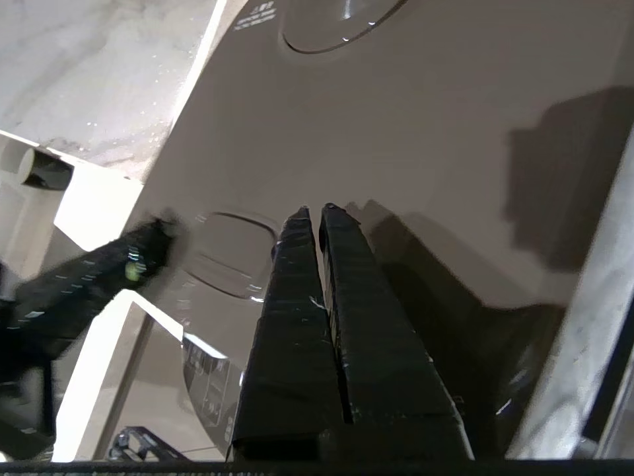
The range from the camera to pixel (x=124, y=129) is 640 mm.
When pixel (x=151, y=127) and pixel (x=70, y=77) are compared by camera distance, the farther is pixel (x=151, y=127).
Pixel (x=135, y=72) and pixel (x=124, y=129) sit about 87 mm from each other.
From where the picture was taken, pixel (x=63, y=251) is about 1062 mm away.
From the look of it, pixel (x=104, y=142) is 623 mm from the camera.
